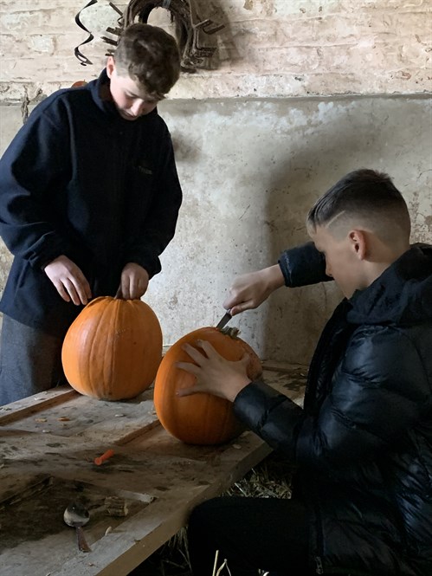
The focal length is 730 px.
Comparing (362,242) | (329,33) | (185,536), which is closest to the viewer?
(362,242)

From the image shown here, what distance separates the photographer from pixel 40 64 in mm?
3744

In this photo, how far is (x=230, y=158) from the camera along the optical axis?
3373mm

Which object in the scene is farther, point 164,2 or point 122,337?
point 164,2

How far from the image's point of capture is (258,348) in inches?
135

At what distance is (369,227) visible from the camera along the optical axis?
1.86 m

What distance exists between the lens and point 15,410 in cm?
243

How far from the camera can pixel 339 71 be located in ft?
10.1

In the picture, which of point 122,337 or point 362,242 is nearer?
point 362,242

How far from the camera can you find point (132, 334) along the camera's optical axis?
8.30ft

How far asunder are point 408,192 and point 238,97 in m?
0.90

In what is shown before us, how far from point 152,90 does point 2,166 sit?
26.0 inches

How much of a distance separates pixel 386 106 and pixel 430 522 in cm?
186

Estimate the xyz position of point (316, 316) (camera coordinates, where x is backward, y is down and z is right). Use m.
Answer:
(-3.26, 0.13, 0.45)

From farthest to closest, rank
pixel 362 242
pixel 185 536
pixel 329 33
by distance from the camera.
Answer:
1. pixel 329 33
2. pixel 185 536
3. pixel 362 242

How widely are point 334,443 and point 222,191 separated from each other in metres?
1.89

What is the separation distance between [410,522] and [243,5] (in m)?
2.38

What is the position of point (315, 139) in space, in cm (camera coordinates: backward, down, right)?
(-318, -65, 43)

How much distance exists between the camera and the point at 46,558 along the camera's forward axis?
4.94 ft

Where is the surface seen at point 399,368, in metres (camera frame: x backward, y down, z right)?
(-1.65, 0.18, 0.42)

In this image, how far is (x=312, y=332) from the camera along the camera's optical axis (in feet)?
10.8

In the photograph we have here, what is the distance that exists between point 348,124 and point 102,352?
1450 millimetres

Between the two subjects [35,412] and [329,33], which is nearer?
[35,412]
